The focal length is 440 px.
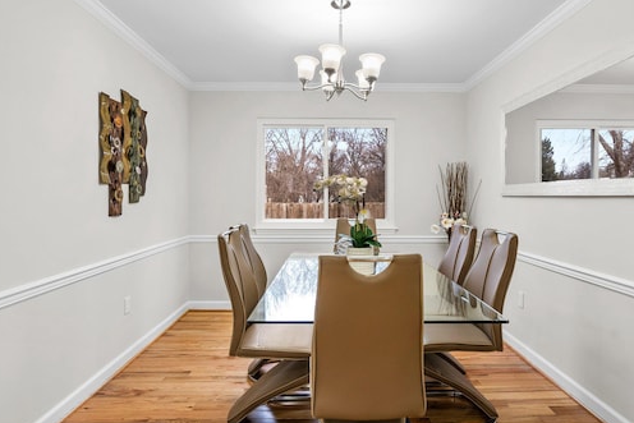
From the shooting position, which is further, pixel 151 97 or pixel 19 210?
pixel 151 97

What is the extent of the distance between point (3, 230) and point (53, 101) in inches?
30.3

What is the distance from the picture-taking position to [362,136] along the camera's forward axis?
4.80 metres

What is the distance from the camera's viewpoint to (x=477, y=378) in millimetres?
2988

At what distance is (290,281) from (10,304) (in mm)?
1361

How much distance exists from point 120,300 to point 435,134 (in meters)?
3.43

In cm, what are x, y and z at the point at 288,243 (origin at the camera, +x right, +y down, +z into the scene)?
(-31, 34, 477)

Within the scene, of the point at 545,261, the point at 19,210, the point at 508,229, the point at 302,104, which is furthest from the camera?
the point at 302,104

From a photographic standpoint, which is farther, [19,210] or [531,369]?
[531,369]

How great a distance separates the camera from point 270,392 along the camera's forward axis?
2328 mm

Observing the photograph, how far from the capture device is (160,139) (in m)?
3.97

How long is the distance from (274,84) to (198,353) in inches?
109

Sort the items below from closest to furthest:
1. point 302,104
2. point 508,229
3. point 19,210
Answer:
point 19,210 → point 508,229 → point 302,104

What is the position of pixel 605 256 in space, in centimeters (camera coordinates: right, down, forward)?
(160, 25, 241)

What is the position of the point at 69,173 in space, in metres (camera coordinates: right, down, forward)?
(-1.42, -0.22, 2.57)

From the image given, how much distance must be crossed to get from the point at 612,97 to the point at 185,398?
3000 millimetres

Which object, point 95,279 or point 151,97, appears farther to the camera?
point 151,97

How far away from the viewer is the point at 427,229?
4777 mm

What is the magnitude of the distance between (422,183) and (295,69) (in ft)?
5.94

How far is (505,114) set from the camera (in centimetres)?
367

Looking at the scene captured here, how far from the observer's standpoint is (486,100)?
414 centimetres

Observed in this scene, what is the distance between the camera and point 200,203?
4.79 meters

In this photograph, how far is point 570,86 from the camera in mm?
2685
